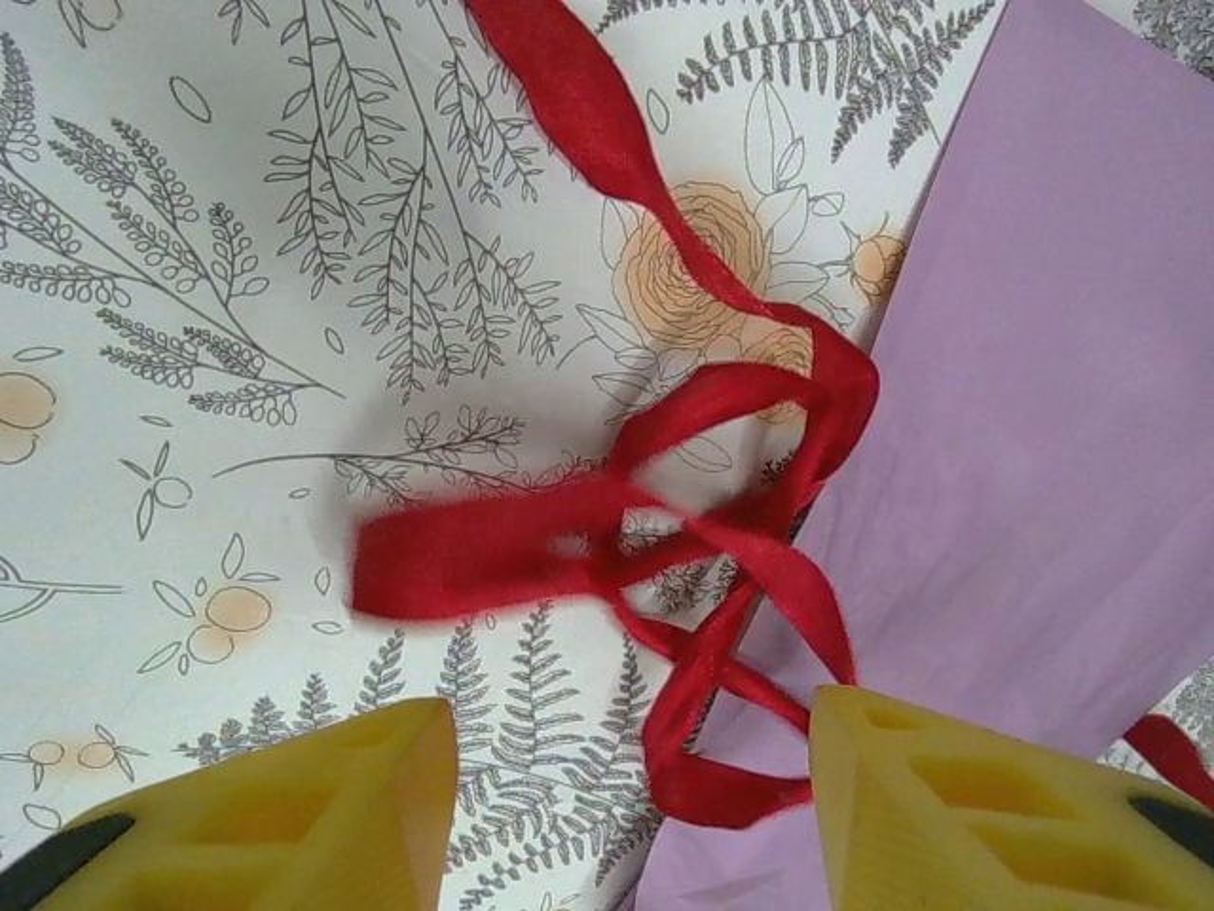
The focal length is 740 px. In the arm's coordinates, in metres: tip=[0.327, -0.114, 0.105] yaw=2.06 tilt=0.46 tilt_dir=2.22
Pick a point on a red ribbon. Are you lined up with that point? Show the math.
Red ribbon: pixel (444, 560)
Where the gripper would land: (449, 480)
Gap right in the picture ≈ -0.005 m
Gap up in the picture ≈ -0.016 m
Picture right, in the arm's axes = (cos(yaw), sin(yaw)) = (cos(2.06), sin(2.06)) = (-0.470, 0.883)
Picture up, in the arm's axes = (-sin(yaw), cos(yaw)) = (-0.883, -0.470)
Move = gap right * picture right + gap up * picture up = -0.005 * (-0.470, 0.883) + (-0.016) * (-0.883, -0.470) = (0.016, 0.003) m
Goal = tip + move = (0.327, -0.114) + (0.016, 0.003) = (0.343, -0.111) m
Length of the move = sqrt(0.016^2 + 0.003^2) = 0.016 m
Lined up (within 0.02 m)? 0.016 < 0.02, so yes
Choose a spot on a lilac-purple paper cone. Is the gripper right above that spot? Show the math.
Lilac-purple paper cone: pixel (1013, 530)
Where the gripper would land: (449, 480)
Gap right in the picture ≈ 0.189 m
Gap up in the picture ≈ -0.054 m
Picture right, in the arm's axes = (cos(yaw), sin(yaw)) = (cos(2.06), sin(2.06)) = (-0.470, 0.883)
Picture up, in the arm's axes = (-sin(yaw), cos(yaw)) = (-0.883, -0.470)
Move = gap right * picture right + gap up * picture up = 0.189 * (-0.470, 0.883) + (-0.054) * (-0.883, -0.470) = (-0.041, 0.192) m
Goal = tip + move = (0.327, -0.114) + (-0.041, 0.192) = (0.286, 0.078) m
Length of the move = sqrt((-0.041)^2 + 0.192^2) = 0.196 m
Lined up (within 0.02 m)? 0.196 >= 0.02, so no
